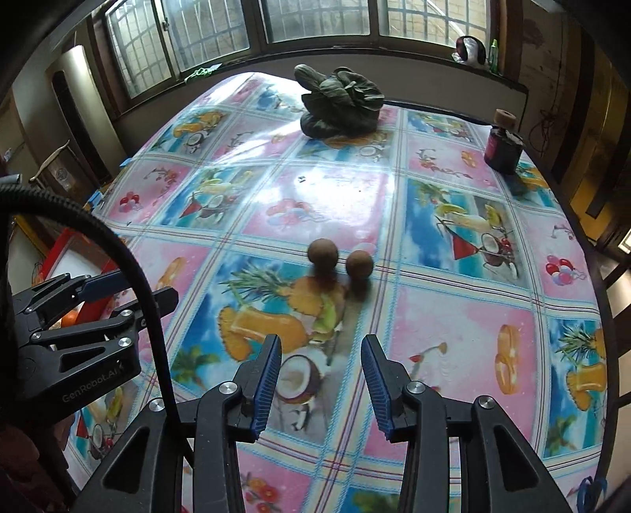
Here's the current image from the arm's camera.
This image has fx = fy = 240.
sensor-to-pixel <250, 347> distance: 0.164 m
d(the dark green leafy vegetable at <341, 103>, pixel <285, 476>): 0.431 m
measured depth of pixel <521, 318>: 0.146 m
depth to the dark green leafy vegetable at <341, 103>: 0.295 m
closer one (pixel <457, 222>, pixel <355, 391>): pixel <355, 391>
pixel <285, 476>/pixel <238, 350> farther from lens: pixel <238, 350>
pixel <127, 210> depth estimate: 0.293 m
